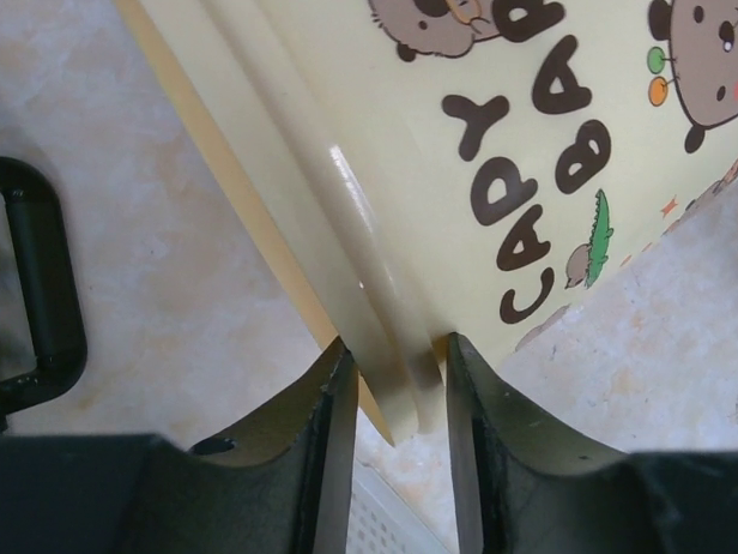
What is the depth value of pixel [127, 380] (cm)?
33.5 cm
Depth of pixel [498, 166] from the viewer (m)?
0.131 m
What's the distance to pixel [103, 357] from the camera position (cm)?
33.2 cm
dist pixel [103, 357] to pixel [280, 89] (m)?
0.283 m
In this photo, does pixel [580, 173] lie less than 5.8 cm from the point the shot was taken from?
No
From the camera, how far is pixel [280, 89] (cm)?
10.8 cm
